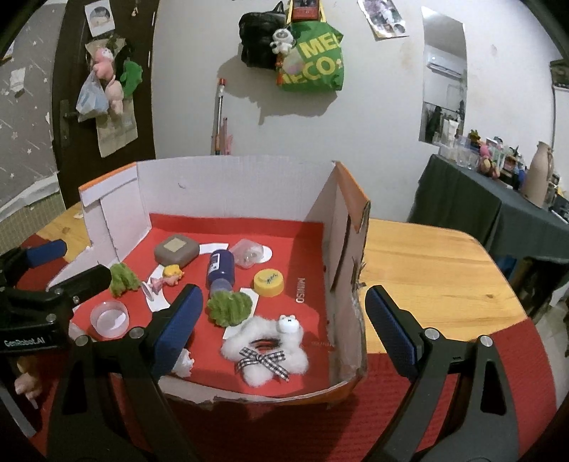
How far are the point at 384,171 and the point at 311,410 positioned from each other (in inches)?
44.73

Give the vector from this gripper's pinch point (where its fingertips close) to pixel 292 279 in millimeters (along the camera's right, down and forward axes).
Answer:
(9, 12, 91)

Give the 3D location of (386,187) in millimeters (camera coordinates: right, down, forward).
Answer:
(558, -237, 1066)

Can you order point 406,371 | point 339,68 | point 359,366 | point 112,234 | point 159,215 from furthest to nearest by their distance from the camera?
1. point 339,68
2. point 159,215
3. point 112,234
4. point 359,366
5. point 406,371

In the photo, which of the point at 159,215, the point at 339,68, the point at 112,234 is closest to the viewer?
the point at 112,234

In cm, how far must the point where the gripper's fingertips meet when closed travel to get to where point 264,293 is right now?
7.5

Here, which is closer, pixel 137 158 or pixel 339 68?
pixel 339 68

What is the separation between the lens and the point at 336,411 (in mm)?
107

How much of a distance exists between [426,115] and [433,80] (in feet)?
0.651

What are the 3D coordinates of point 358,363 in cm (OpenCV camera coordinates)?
(3.9, 6.7, 9.3)

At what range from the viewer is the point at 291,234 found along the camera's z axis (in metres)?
0.274

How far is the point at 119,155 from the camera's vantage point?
1.046 m

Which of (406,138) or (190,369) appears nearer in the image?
(190,369)

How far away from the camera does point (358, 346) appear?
0.101 m

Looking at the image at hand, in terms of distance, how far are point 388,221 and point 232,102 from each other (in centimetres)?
109.1

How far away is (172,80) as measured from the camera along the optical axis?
3.328 feet

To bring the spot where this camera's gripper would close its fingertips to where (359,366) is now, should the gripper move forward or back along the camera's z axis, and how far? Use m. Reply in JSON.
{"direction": "back", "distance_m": 0.039}

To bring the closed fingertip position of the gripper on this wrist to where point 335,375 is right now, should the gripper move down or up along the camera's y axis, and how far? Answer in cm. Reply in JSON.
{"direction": "down", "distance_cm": 6.3}

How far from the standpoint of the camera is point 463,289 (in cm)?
19.7

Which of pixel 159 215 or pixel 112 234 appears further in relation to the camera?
pixel 159 215

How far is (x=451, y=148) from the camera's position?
0.753 meters

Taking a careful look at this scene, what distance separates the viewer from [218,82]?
985 millimetres

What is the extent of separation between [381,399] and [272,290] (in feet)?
0.441

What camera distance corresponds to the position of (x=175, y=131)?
1.195 metres

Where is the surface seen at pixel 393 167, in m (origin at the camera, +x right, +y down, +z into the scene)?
(0.576, -0.336, 0.997)

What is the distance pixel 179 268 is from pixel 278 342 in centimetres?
14.0

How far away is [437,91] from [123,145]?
171.0cm
